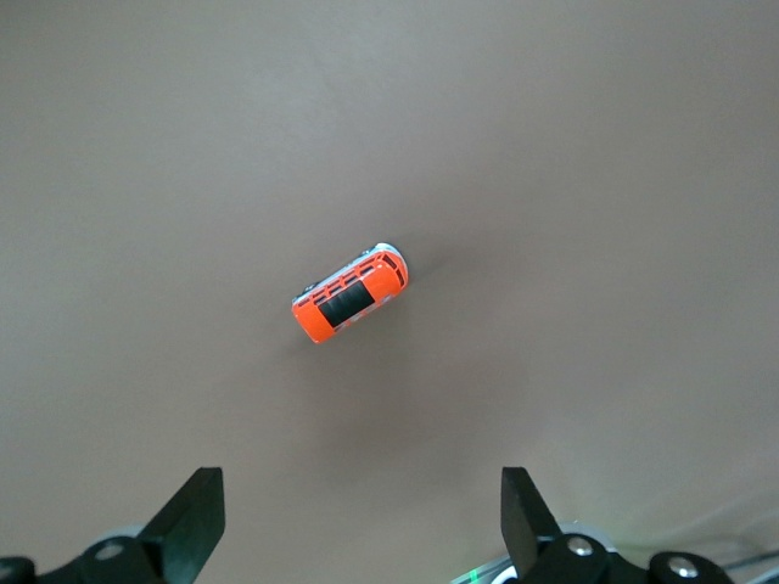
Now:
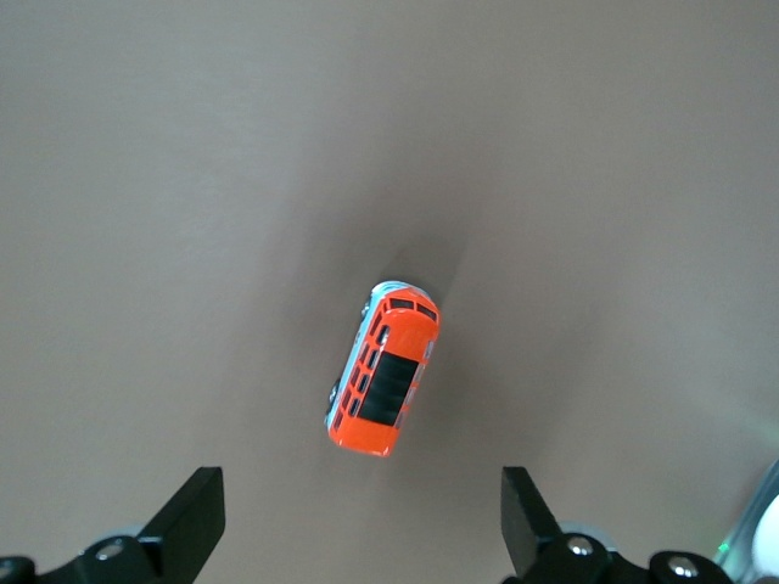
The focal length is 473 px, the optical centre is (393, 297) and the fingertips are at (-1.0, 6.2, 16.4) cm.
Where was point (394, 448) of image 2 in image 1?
[325, 342]
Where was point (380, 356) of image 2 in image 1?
[356, 281]
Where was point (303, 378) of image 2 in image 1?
[296, 267]
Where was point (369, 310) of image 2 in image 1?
[367, 253]
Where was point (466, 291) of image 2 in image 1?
[430, 285]
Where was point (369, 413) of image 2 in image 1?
[326, 310]
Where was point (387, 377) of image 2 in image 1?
[352, 296]
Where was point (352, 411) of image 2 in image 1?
[316, 302]
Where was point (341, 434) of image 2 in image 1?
[299, 312]
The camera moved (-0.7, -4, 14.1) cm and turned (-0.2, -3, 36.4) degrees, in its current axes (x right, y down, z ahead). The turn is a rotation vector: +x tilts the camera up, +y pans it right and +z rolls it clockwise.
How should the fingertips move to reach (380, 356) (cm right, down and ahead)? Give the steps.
Match in image 1: (356, 281)
Lens distortion: small
With the camera's turn undone = (356, 281) rotated by (0.2, 3, -36.4) degrees = (376, 297)
Disparity in y = 297 - 356 = -59 px
Pixels from centre = 297 - 297 = 0 px
Depth = (focal length * move down - pixels from centre * move ahead) / disparity = (473 * (-4) - 0 * 14.1) / (-59) = (-1892 - 0) / (-59) = -1892 / (-59) = 32.1 cm
Right of the camera = (x - centre x) * depth / focal length = (380 - 393) * 32.1 / 473 = -0.9 cm
Down from the camera = (y - centre y) * depth / focal length = (356 - 297) * 32.1 / 473 = 4.0 cm
From the fingertips = (right, down, depth) - fingertips = (-0.9, 4.0, 32.1) - (-1.0, 6.2, 16.4) = (0.1, -2.2, 15.7) cm
Would the fingertips close on that exact spot? no
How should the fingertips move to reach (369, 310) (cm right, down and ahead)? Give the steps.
Match in image 1: (367, 253)
Lens distortion: small
With the camera's turn undone = (367, 253) rotated by (0.2, 3, -36.4) degrees = (369, 268)
Disparity in y = 268 - 310 = -42 px
Pixels from centre = 268 - 297 = -29 px
Depth = (focal length * move down - pixels from centre * move ahead) / disparity = (473 * (-4) - (-29) * 14.1) / (-42) = (-1892 - (-408.9)) / (-42) = -1483.1 / (-42) = 35.3 cm
Right of the camera = (x - centre x) * depth / focal length = (369 - 393) * 35.3 / 473 = -1.8 cm
Down from the camera = (y - centre y) * depth / focal length = (310 - 297) * 35.3 / 473 = 1.0 cm
From the fingertips = (right, down, depth) - fingertips = (-1.8, 1.0, 35.3) - (-1.0, 6.2, 16.4) = (-0.8, -5.2, 18.9) cm
Would the fingertips close on that exact spot? no
